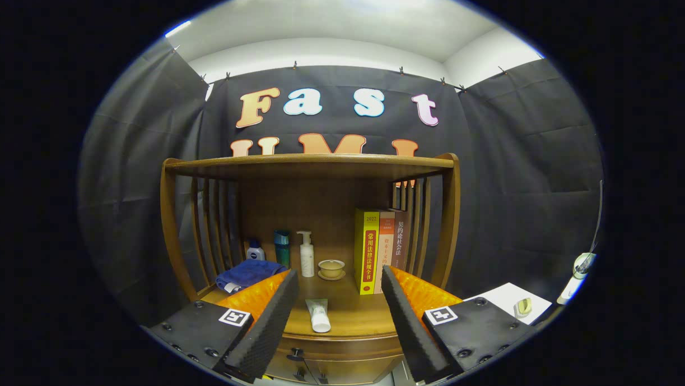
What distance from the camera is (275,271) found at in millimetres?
445

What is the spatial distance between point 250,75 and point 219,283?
1.422 meters

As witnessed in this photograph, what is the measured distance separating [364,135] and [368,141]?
46 mm

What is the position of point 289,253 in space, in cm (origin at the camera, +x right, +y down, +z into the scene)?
(-18.9, 24.9, 60.6)

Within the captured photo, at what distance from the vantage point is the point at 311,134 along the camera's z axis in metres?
0.960

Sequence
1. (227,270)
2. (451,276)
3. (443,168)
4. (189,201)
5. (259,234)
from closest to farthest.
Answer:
1. (443,168)
2. (227,270)
3. (259,234)
4. (189,201)
5. (451,276)

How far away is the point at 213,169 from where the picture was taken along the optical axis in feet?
1.033

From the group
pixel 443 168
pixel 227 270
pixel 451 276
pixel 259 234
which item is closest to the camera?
pixel 443 168

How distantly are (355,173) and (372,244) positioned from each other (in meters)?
0.210

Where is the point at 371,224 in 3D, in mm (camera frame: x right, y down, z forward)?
(72, 90, 453)

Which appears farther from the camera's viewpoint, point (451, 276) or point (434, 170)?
point (451, 276)

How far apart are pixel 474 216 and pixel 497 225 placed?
0.257 m

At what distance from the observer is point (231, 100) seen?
907mm

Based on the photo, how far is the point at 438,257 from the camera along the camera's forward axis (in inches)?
11.41

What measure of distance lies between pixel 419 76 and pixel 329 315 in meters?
1.750

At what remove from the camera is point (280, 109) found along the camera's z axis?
946mm

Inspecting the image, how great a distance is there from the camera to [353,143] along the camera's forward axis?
984mm

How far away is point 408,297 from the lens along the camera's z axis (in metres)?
0.089

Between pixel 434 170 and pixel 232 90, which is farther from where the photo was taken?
pixel 232 90

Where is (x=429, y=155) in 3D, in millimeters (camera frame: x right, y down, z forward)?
(550, -278, 1045)

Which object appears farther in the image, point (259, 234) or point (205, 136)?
point (205, 136)

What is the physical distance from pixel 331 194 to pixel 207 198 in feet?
1.321

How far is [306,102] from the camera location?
0.966 meters
